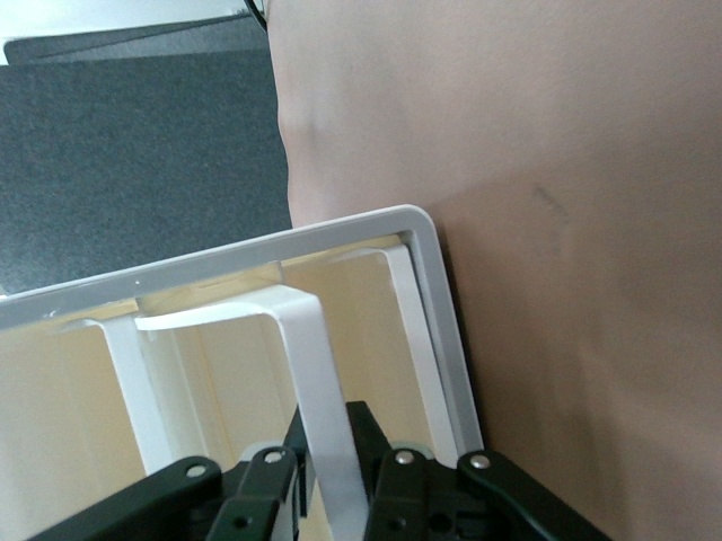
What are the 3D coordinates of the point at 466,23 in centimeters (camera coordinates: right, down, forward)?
(4.1, -10.1, 17.3)

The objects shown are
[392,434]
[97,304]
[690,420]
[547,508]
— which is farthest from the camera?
[392,434]

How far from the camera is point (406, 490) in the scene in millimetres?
100

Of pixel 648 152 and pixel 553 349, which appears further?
pixel 553 349

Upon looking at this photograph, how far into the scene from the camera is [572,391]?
0.16m

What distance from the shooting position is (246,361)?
0.21 metres

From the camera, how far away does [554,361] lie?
6.69 inches

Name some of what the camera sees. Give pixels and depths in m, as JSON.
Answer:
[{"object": "white strip", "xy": [323, 395], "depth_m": 0.130}]

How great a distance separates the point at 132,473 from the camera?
213mm

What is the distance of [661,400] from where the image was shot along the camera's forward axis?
12.8 centimetres

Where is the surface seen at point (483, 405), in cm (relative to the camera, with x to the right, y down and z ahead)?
(6.3, 6.9, 23.3)

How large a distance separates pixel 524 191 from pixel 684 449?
97 millimetres

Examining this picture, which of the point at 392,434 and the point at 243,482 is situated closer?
the point at 243,482

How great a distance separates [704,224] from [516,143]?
0.238 ft

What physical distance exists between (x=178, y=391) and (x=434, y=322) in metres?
0.13

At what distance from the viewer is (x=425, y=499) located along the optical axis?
0.10m

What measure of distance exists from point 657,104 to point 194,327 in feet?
0.62

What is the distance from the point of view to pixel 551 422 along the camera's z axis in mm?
180
